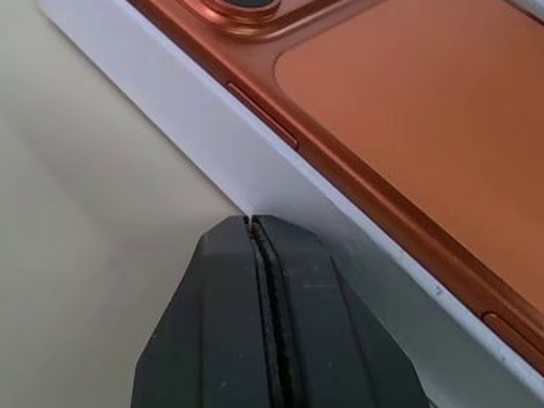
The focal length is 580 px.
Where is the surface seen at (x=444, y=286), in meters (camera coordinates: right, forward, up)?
(0.025, 0.089, -0.012)

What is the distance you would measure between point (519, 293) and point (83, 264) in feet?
0.214

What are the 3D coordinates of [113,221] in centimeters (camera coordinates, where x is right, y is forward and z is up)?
(-2.7, 9.7, -0.3)

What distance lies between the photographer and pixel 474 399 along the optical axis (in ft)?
0.291

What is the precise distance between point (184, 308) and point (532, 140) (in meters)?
0.071

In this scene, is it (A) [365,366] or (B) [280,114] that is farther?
(B) [280,114]

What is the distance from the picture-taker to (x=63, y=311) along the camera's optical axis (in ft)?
0.280

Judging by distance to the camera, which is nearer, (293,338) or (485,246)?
(293,338)

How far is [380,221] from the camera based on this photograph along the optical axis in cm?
9.1

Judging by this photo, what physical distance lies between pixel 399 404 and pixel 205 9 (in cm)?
7.1

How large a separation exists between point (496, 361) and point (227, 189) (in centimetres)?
4.9

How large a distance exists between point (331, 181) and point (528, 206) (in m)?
0.032

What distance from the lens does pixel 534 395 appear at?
0.080 metres

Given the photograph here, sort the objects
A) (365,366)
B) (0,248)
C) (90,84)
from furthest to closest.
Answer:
(90,84)
(0,248)
(365,366)

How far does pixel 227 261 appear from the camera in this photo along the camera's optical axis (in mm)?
77

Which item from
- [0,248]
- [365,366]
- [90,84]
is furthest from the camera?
[90,84]

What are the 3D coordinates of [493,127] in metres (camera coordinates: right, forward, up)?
(0.039, 0.107, 0.014)

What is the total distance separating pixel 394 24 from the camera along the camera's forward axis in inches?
4.66

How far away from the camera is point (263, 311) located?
6.9 centimetres

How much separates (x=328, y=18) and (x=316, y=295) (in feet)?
0.200

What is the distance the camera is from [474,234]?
9.0cm

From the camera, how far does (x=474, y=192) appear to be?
0.095 m

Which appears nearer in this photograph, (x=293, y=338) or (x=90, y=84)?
(x=293, y=338)
